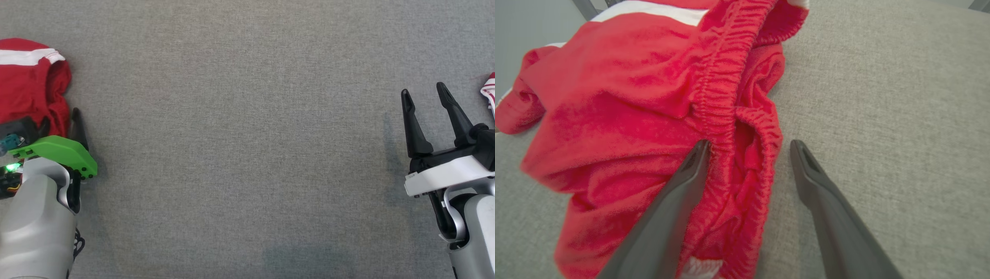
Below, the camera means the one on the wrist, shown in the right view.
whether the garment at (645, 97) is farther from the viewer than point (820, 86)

no

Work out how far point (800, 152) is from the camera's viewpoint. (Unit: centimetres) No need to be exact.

9 cm

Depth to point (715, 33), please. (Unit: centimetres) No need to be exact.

10 cm

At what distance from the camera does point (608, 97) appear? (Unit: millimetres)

87 mm

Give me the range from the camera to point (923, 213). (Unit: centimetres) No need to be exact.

9 cm

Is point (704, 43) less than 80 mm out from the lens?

no

